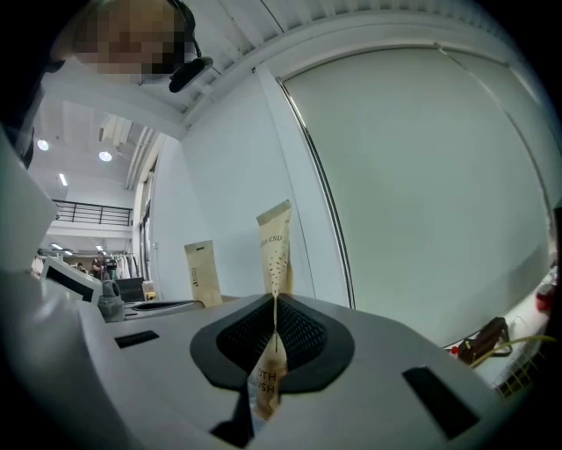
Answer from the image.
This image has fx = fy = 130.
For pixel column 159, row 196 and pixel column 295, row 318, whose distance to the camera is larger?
pixel column 159, row 196
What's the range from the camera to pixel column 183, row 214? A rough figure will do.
0.95 metres
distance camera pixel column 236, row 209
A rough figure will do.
0.67 metres
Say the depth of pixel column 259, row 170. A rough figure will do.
0.61 metres
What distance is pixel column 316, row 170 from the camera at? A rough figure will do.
0.47 metres
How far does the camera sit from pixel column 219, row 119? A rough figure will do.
0.83 metres
